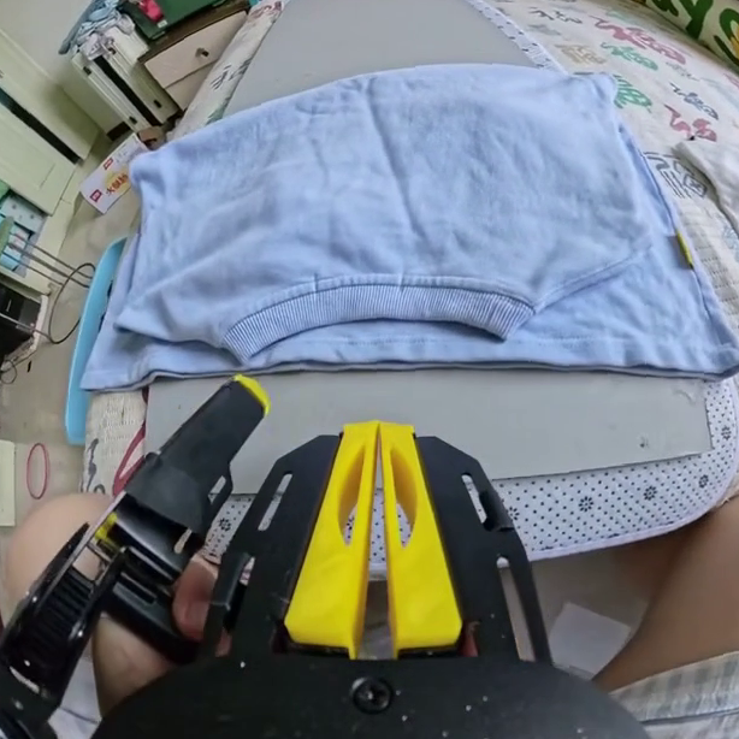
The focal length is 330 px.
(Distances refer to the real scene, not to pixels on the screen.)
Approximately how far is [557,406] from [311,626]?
23.8 cm

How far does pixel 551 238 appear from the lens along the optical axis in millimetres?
255

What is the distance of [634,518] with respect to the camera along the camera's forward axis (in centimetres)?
20.3

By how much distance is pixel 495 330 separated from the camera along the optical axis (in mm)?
247

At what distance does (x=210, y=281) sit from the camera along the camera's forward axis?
29.7 cm

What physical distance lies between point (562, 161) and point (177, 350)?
0.42 m

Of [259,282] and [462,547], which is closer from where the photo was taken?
[462,547]

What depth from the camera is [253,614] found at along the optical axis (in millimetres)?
53

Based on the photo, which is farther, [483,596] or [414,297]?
[414,297]

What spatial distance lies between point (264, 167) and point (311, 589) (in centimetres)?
40.0

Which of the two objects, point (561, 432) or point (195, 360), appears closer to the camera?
point (561, 432)

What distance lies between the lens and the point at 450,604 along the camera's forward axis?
0.06 m

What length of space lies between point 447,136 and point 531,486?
1.097 feet

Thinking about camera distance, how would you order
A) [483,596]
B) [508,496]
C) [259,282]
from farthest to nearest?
1. [259,282]
2. [508,496]
3. [483,596]

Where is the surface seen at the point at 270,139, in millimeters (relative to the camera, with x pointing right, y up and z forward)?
(-120, 288, 362)

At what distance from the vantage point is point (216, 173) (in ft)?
1.23

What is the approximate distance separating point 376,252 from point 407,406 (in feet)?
0.43

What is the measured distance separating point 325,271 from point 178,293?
155 millimetres

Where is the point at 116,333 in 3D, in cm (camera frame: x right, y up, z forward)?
(-31.2, 5.7, 35.3)

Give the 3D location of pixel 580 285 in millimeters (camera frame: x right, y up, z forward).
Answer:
(170, 75, 244)

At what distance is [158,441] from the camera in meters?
0.29

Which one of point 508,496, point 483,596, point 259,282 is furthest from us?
point 259,282

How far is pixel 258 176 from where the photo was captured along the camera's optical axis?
0.33m
